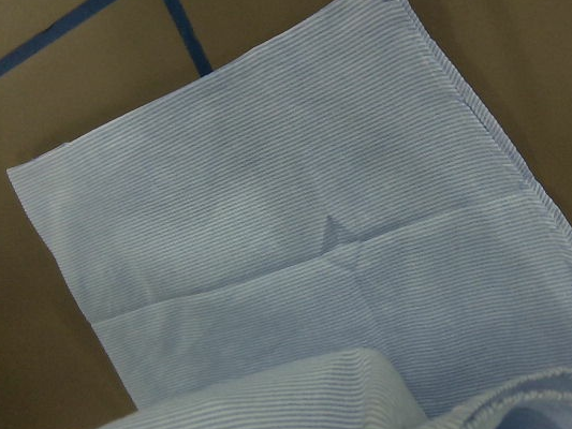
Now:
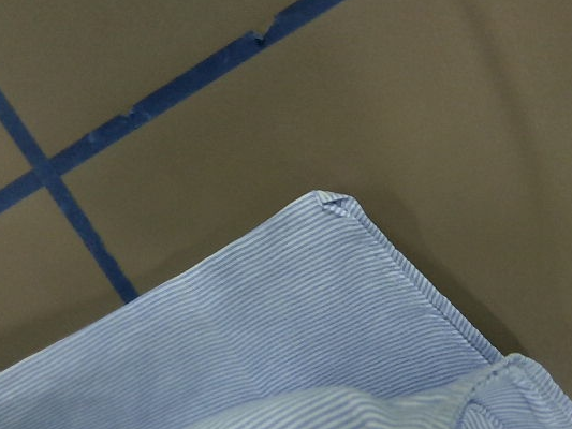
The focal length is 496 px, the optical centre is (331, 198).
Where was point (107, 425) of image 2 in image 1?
[183, 187]
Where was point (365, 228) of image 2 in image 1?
[406, 12]
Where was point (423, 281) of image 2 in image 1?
[451, 65]
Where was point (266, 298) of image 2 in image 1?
[319, 77]
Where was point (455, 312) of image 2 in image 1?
[475, 93]
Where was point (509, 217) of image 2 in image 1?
[530, 11]
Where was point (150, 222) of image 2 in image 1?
[232, 9]
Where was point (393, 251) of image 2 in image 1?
[428, 37]
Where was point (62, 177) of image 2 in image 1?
out of view
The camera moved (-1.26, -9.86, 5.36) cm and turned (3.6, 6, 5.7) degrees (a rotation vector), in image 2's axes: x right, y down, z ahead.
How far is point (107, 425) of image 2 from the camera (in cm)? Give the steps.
Match in image 1: (183, 187)
Lens distortion: small
With the camera's turn undone = (183, 187) rotated by (-3.6, -6, -5.7) degrees = (125, 236)
Parallax in y = 236 − 425 = -189 px
Pixels from centre = 236 − 198 = 38 px
Depth = (focal length × move down − pixels from centre × move ahead) / parallax = (496 × (-9.86) − 38 × 5.36) / (-189) = (-4890.56 − 203.68) / (-189) = -5094.24 / (-189) = 27.0 cm
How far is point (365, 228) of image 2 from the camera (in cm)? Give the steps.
Match in image 1: (406, 12)
Lens distortion: small
With the camera's turn undone = (406, 12) rotated by (-3.6, -6, -5.7) degrees = (336, 44)
Parallax in y = 44 − 228 = -184 px
Pixels from centre = 44 − 198 = -154 px
Depth = (focal length × move down − pixels from centre × move ahead) / parallax = (496 × (-9.86) − (-154) × 5.36) / (-184) = (-4890.56 − (-825.44)) / (-184) = -4065.12 / (-184) = 22.1 cm
